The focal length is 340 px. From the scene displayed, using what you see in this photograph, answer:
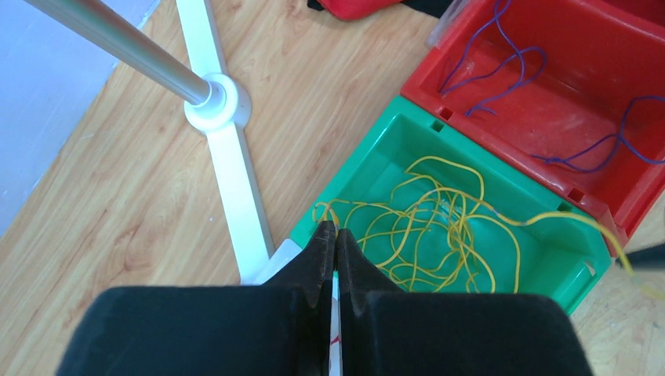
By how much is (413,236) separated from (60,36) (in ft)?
1.233

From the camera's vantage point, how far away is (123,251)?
33.7cm

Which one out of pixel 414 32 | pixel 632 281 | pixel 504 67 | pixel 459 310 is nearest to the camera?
pixel 459 310

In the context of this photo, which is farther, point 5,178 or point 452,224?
point 5,178

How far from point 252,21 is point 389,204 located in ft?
0.779

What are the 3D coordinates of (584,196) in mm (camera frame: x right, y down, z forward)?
(142, 3, 193)

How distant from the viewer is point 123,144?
0.356m

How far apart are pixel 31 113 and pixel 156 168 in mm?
128

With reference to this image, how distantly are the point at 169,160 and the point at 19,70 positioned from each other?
0.147 metres

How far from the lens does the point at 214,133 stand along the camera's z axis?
0.313m

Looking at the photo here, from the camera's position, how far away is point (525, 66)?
283 millimetres

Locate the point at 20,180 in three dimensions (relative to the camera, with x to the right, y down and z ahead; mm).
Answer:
(-336, -12, 354)

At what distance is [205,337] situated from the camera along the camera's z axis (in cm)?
3.2

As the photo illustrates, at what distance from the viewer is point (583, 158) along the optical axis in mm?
266

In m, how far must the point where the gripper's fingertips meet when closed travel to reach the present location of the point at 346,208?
0.127

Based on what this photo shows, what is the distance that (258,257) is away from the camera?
0.949 feet

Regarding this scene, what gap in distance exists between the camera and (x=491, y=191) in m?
0.234

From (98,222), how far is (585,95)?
470 millimetres

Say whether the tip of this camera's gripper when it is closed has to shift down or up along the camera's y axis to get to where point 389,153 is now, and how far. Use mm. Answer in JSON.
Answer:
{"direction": "up", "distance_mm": 48}

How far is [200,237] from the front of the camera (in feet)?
1.060

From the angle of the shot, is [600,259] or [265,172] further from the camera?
[265,172]

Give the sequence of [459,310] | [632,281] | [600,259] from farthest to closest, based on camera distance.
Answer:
[632,281] → [600,259] → [459,310]

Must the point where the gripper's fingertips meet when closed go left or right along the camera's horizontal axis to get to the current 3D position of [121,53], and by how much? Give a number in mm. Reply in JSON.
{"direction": "left", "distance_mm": 137}

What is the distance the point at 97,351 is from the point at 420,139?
0.743ft

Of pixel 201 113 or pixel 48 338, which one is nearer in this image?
pixel 201 113

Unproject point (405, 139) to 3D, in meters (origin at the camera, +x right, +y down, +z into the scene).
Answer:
(0.050, -0.038, 0.252)

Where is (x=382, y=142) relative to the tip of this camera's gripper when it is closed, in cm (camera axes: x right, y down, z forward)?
(3.0, -5.2, 8.1)
